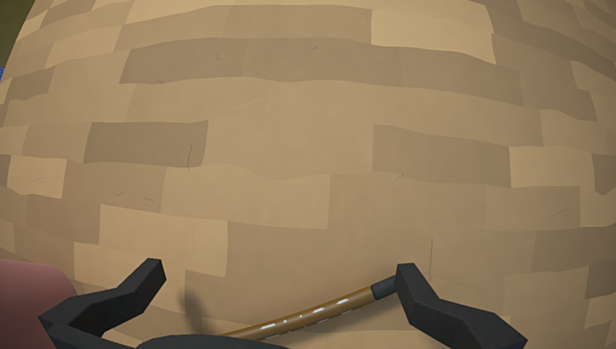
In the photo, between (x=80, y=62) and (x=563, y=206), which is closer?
(x=563, y=206)

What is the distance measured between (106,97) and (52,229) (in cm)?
8.3

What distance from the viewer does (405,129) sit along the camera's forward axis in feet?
0.390

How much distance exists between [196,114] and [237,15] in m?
0.058

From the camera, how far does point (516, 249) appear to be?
109mm

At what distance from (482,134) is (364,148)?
0.197ft

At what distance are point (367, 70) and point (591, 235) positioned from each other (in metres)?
0.166

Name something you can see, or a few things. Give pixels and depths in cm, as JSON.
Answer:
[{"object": "pen", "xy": [317, 313], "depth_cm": 10.2}]

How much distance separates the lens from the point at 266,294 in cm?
11.0

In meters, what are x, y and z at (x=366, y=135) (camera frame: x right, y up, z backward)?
(0.025, 0.017, -0.119)

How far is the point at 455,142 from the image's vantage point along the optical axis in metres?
0.118

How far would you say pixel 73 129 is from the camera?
125 mm

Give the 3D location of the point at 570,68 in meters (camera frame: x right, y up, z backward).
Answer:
(0.174, 0.070, -0.123)

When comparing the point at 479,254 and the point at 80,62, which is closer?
the point at 479,254

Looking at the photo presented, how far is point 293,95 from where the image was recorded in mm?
123

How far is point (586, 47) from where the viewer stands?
12.6 cm

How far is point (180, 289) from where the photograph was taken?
111 mm
